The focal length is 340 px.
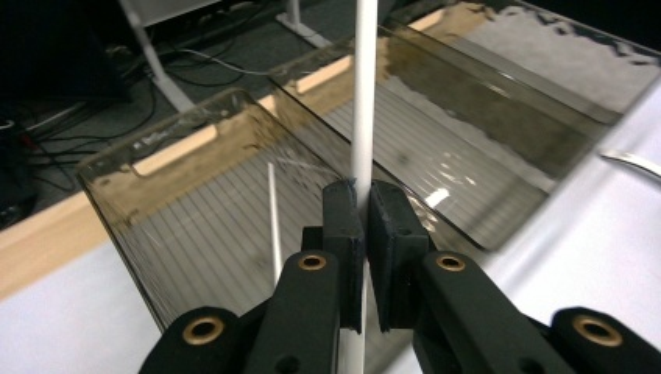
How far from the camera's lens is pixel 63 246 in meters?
0.326

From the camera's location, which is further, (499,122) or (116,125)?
(116,125)

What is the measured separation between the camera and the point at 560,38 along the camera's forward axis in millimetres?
403

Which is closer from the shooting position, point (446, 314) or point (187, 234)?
point (446, 314)

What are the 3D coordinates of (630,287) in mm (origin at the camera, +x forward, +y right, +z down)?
(278, 248, 83)

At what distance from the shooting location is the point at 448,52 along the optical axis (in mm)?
357

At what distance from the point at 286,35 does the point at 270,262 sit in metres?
1.610

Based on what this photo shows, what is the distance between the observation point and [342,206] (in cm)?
9.0

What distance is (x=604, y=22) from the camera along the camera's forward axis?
0.620m

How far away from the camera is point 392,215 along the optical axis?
0.086 m

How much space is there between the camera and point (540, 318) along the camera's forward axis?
10.41 inches

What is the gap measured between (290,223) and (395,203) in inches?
9.09

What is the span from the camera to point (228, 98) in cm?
31.8

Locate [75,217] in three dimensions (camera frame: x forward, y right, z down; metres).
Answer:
(0.346, -0.263, 0.031)

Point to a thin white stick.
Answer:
(364, 117)

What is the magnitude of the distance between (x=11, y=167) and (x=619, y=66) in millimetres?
1609

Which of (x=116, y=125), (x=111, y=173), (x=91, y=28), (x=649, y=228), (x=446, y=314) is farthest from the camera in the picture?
(x=116, y=125)

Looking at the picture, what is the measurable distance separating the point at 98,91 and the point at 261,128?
1.242 meters
